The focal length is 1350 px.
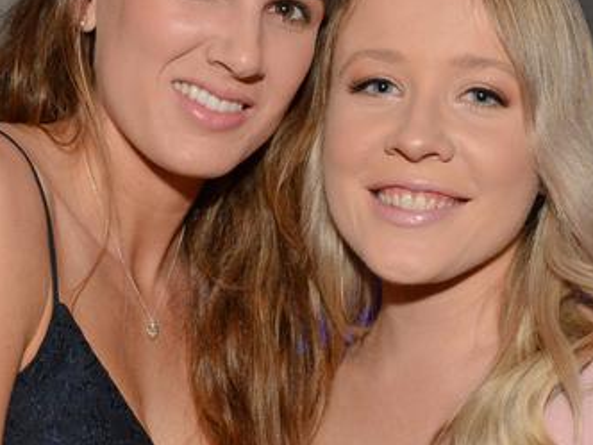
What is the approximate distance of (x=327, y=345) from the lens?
7.00ft

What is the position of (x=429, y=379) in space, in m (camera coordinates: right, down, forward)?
(0.19, 0.22, 1.94)

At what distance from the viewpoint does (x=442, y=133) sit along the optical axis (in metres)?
1.79

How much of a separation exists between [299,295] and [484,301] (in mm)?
347

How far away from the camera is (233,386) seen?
1.98 metres

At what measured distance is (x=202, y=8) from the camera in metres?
1.80

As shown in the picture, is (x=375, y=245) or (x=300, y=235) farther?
(x=300, y=235)

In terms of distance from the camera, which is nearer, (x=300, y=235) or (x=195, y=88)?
(x=195, y=88)

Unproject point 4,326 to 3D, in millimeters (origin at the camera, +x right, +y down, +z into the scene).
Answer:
(-326, 116, 1511)

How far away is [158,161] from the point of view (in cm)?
185

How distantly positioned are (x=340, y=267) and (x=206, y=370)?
31 cm

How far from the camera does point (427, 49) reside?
1828 mm

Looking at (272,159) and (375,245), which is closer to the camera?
(375,245)

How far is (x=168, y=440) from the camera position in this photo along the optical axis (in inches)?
72.2

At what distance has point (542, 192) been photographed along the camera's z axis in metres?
1.92

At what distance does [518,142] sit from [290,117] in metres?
0.43

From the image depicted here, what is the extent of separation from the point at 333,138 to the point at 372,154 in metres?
0.08

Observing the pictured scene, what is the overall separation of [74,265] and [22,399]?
218mm

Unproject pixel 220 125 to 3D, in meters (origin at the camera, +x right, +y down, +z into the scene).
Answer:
(-0.10, -0.13, 1.85)

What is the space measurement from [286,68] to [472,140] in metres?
0.28

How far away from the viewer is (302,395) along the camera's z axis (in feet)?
6.67
